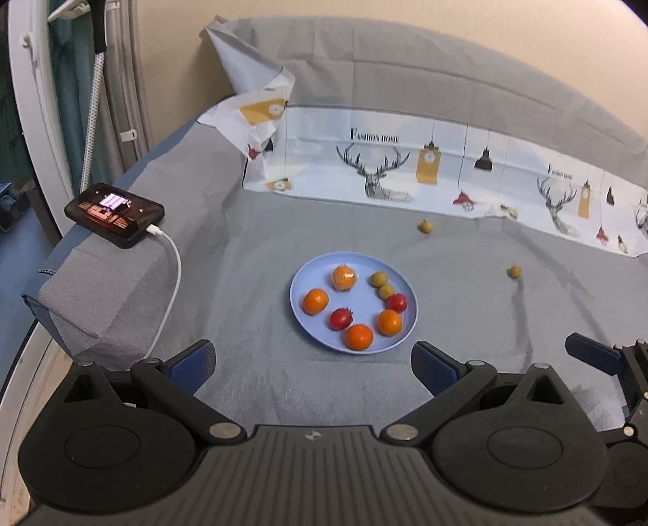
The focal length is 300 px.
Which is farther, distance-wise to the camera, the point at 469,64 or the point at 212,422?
the point at 469,64

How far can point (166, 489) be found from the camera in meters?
0.038

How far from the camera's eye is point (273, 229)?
0.578 meters

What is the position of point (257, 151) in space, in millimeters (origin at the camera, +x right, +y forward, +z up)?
(-138, 665, 282)

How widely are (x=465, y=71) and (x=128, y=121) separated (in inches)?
36.91

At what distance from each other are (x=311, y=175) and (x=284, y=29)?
39.9 cm

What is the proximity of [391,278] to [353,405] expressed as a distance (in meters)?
0.226

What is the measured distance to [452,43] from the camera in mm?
543

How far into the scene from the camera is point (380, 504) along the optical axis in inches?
1.55

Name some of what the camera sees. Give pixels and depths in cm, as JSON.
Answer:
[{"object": "light blue plate", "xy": [302, 285], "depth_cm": 47.0}, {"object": "phone", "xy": [115, 214], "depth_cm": 31.1}]

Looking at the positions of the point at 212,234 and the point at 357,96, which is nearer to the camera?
the point at 212,234

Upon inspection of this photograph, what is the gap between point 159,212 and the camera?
32.8 centimetres

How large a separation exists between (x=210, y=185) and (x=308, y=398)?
0.349 metres

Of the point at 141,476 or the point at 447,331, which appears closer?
the point at 141,476

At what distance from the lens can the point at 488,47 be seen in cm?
59.3

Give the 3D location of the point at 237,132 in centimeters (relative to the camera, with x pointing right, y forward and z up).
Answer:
(-16.8, 58.0, 29.7)

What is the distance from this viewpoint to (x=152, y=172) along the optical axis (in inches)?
15.38

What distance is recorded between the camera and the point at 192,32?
663 millimetres
